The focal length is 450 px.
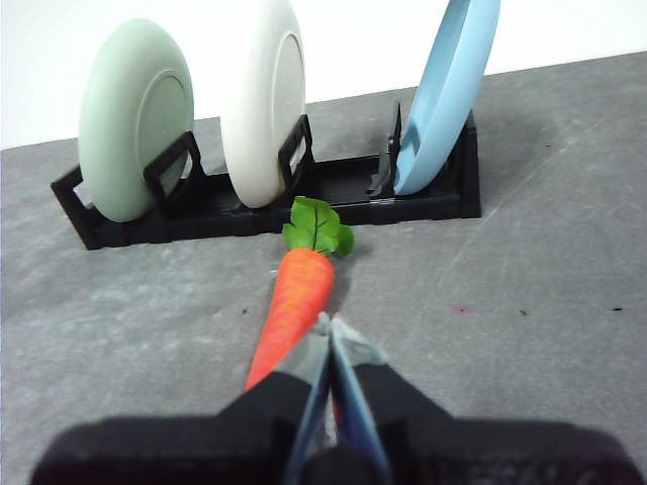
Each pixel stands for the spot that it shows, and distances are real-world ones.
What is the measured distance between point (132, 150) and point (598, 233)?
0.38 meters

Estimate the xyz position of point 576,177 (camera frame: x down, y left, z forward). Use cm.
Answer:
(-5.6, -21.6, 40.3)

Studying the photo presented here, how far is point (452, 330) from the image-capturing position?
0.29 meters

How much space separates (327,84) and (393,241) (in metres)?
0.46

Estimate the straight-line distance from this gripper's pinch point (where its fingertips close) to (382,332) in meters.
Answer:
0.17

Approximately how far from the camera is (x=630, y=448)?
0.21 meters

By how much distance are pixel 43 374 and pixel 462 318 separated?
0.30m

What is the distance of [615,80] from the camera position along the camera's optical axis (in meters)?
0.58

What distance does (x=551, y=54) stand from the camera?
0.67 metres

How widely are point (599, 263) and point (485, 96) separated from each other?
379 mm

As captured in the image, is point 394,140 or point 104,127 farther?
point 394,140

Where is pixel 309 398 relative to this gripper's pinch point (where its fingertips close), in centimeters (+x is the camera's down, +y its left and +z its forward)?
(0.5, 0.4, -4.6)

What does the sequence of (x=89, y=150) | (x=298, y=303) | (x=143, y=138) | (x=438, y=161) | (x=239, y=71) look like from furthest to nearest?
1. (x=143, y=138)
2. (x=89, y=150)
3. (x=438, y=161)
4. (x=239, y=71)
5. (x=298, y=303)

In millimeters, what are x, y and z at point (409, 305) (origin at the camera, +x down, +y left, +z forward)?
(45, -54, 314)

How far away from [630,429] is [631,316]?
0.254ft

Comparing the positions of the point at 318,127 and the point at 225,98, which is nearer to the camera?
the point at 225,98

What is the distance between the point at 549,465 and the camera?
0.176 feet

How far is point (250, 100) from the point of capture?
34.0cm

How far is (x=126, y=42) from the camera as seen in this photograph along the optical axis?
38.0 cm

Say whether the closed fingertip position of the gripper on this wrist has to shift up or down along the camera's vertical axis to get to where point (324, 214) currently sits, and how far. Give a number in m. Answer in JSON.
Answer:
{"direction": "up", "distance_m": 0.046}

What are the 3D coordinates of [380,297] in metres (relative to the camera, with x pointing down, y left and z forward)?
(0.041, -0.035, 0.326)

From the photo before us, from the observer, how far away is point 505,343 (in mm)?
269

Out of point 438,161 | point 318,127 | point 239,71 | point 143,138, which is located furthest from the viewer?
point 318,127

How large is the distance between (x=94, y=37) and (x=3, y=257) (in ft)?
1.49

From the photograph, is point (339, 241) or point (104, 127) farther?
point (104, 127)

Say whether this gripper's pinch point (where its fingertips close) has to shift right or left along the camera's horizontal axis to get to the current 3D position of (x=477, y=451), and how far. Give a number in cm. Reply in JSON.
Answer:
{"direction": "right", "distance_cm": 1.7}

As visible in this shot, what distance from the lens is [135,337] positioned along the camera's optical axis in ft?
1.12
